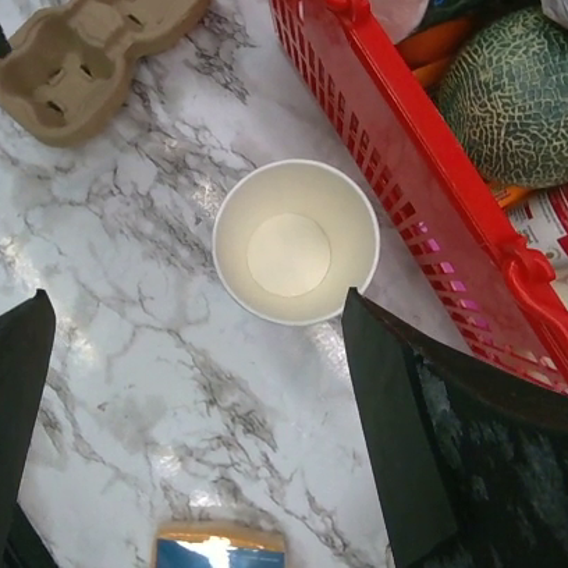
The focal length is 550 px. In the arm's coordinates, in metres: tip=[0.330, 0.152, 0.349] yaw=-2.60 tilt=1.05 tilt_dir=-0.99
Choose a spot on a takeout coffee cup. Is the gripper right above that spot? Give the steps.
Takeout coffee cup: at (297, 230)
Where the gripper would land: (242, 327)
Offset right in the picture ≈ 0.044 m
Offset up in the picture ≈ 0.067 m
Picture right, in the arm's axes = (cos(yaw), sin(yaw)) = (cos(-2.60), sin(-2.60)) = (-0.857, -0.516)
Picture up, in the arm's axes = (-sin(yaw), cos(yaw)) = (0.516, -0.857)
Move = offset right · picture right + offset up · picture up = 0.044 · (-0.857, -0.516) + 0.067 · (0.516, -0.857) = (-0.003, -0.080) m
Target = tip + move = (0.330, 0.152) + (-0.003, -0.080) = (0.327, 0.072) m
Distance to move = √((-0.003)² + (-0.080)²) = 0.080 m
Lined up (within 0.02 m)? 0.080 ≥ 0.02, so no
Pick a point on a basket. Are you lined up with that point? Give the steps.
Basket: at (313, 32)
Where the gripper would land: (242, 327)
Offset right in the picture ≈ 0.057 m
Offset up in the picture ≈ 0.194 m
Picture right, in the arm's axes = (cos(yaw), sin(yaw)) = (cos(-2.60), sin(-2.60)) = (-0.857, -0.516)
Picture up, in the arm's axes = (-sin(yaw), cos(yaw)) = (0.516, -0.857)
Move = offset right · picture right + offset up · picture up = 0.057 · (-0.857, -0.516) + 0.194 · (0.516, -0.857) = (0.051, -0.196) m
Target = tip + move = (0.330, 0.152) + (0.051, -0.196) = (0.381, -0.044) m
Distance to move = √(0.051² + (-0.196)²) = 0.203 m
Lined up (within 0.02 m)? 0.203 ≥ 0.02, so no
